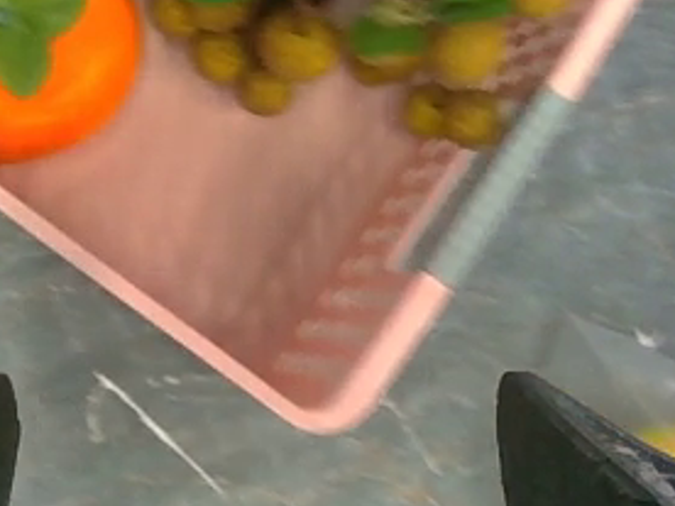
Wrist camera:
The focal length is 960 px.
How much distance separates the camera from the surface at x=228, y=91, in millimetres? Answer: 370 mm
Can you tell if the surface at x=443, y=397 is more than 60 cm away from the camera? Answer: no
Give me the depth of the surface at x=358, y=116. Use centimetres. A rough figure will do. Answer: 39 cm
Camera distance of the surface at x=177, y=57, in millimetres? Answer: 364 mm
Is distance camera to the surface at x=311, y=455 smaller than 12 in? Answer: no
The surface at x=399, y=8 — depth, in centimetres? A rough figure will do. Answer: 30 cm
